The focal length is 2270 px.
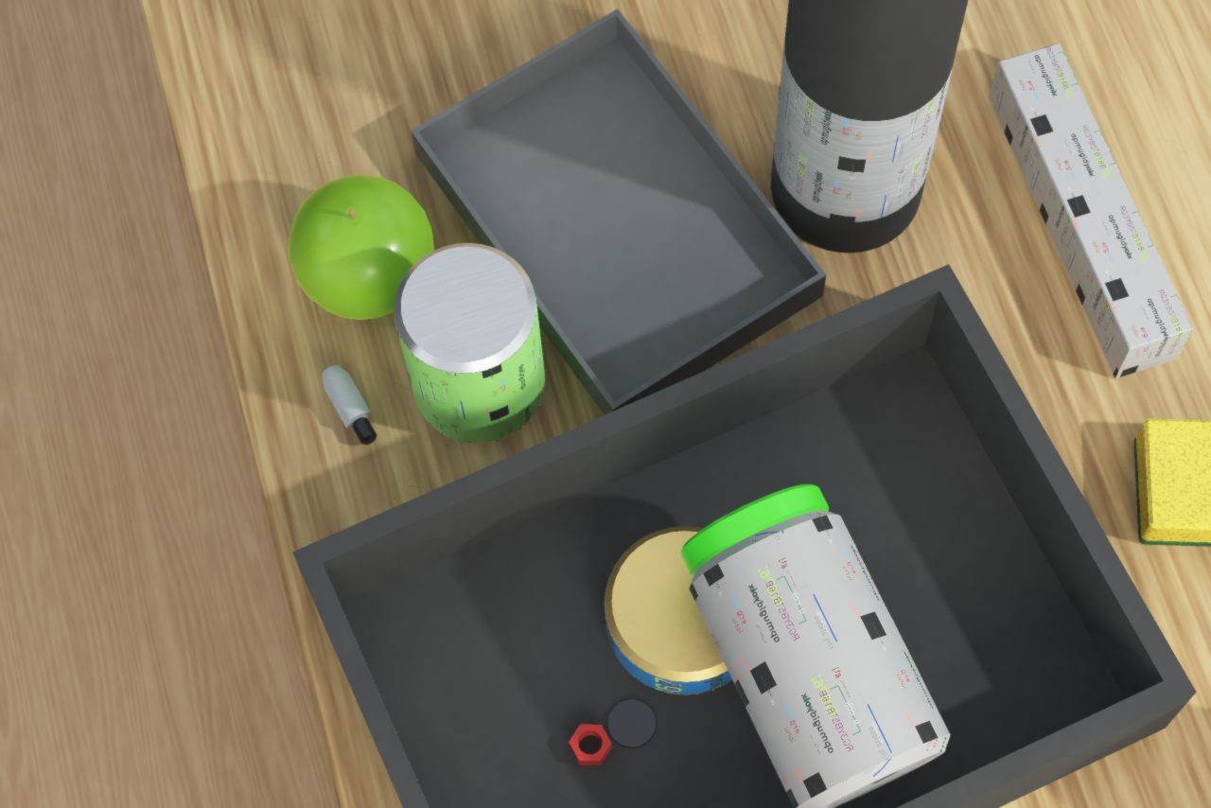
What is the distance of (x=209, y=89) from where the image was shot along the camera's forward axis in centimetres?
135.4

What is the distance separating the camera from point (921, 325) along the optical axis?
125.0 centimetres

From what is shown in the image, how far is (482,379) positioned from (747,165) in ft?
0.802

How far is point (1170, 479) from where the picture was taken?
1217 millimetres

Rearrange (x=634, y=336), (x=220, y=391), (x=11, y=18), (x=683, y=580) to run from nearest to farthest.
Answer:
(x=683, y=580) → (x=634, y=336) → (x=220, y=391) → (x=11, y=18)

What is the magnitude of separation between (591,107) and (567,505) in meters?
0.249

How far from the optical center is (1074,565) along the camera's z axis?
119.0cm

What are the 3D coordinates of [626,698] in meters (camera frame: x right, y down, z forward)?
(0.011, 0.156, 1.207)

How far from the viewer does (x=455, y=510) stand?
118.2 centimetres

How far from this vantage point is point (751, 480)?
1251 mm

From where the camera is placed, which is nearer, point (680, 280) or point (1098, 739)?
point (1098, 739)

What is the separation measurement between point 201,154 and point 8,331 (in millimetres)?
761

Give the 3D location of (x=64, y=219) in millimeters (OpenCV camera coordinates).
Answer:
(-493, -169, 2075)

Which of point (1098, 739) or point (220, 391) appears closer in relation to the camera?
point (1098, 739)

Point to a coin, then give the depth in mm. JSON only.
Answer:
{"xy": [631, 723], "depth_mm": 1200}

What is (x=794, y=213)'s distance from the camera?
1.289 meters

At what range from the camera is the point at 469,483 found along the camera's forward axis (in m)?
1.178

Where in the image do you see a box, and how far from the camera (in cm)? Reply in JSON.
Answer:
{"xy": [1089, 212], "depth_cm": 126.4}

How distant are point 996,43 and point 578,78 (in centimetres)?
25.0
